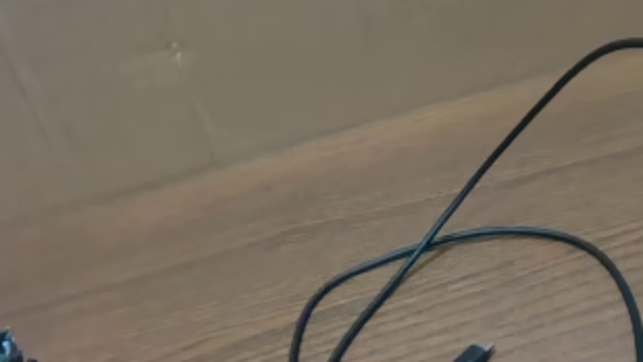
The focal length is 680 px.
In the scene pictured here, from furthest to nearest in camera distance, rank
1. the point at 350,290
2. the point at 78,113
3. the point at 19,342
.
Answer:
the point at 78,113
the point at 19,342
the point at 350,290

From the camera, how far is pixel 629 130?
479 mm

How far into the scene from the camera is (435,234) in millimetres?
450

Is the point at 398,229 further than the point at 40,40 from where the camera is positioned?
No

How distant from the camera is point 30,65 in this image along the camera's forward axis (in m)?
0.637

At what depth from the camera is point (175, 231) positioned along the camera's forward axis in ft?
1.894

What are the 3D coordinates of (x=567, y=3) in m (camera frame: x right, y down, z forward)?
(0.223, -0.161, 0.587)

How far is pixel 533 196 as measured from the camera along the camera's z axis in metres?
0.451

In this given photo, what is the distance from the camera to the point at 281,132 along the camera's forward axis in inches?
25.79

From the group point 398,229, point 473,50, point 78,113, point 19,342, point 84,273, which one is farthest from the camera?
point 78,113

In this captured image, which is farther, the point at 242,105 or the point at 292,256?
the point at 242,105

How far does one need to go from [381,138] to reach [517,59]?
148mm

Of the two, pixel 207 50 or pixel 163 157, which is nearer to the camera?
pixel 207 50

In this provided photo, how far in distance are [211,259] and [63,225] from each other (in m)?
0.219

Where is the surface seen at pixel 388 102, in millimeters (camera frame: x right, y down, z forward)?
(64, -75, 637)

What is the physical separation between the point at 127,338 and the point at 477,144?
29.4 cm

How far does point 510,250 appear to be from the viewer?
40.9 centimetres

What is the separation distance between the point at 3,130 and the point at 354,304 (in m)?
0.428

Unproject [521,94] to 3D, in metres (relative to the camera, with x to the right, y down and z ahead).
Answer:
(0.179, -0.077, 0.588)

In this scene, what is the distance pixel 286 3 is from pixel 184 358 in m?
0.322

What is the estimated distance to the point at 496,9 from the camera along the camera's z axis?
1.946 ft

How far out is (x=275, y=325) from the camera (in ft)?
1.397

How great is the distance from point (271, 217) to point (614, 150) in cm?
26.4
